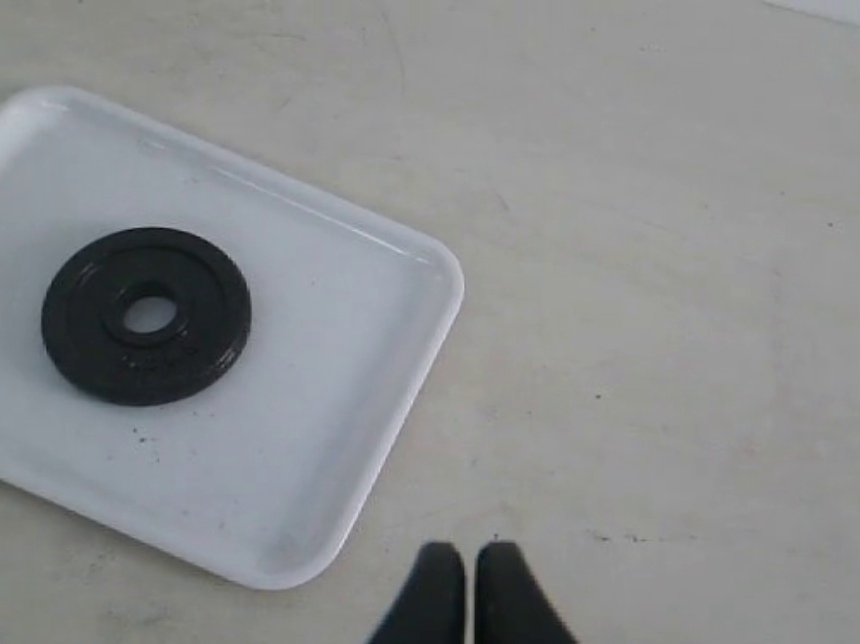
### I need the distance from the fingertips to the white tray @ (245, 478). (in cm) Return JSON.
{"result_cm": 27.9}

